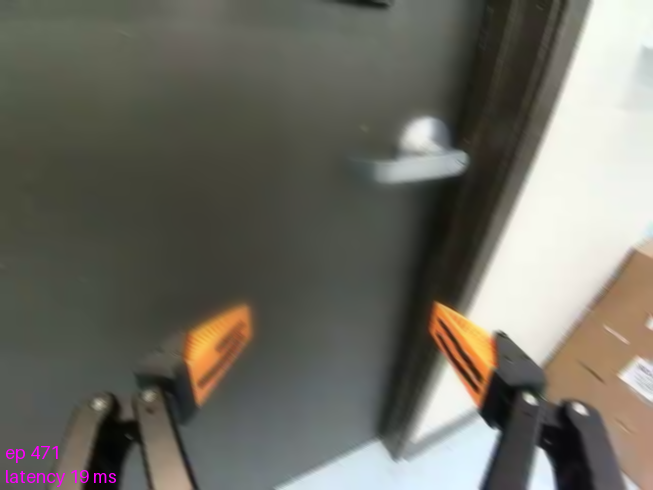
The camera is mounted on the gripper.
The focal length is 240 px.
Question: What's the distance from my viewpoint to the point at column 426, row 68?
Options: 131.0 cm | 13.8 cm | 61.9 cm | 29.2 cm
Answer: 29.2 cm

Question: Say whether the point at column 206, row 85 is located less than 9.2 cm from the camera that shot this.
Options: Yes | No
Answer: No

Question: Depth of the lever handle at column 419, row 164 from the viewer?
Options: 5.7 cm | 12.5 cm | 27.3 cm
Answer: 27.3 cm

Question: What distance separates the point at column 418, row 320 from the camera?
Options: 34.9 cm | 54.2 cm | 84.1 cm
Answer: 54.2 cm

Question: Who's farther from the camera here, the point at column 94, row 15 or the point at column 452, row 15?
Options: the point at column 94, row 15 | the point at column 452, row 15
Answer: the point at column 452, row 15

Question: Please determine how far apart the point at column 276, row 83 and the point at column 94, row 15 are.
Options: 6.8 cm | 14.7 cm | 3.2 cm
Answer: 14.7 cm

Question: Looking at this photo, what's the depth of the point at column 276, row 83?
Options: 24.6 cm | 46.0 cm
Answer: 24.6 cm

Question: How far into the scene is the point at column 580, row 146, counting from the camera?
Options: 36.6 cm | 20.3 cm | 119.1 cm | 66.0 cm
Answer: 36.6 cm

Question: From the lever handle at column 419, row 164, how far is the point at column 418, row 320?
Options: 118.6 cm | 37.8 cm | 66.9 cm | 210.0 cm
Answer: 37.8 cm

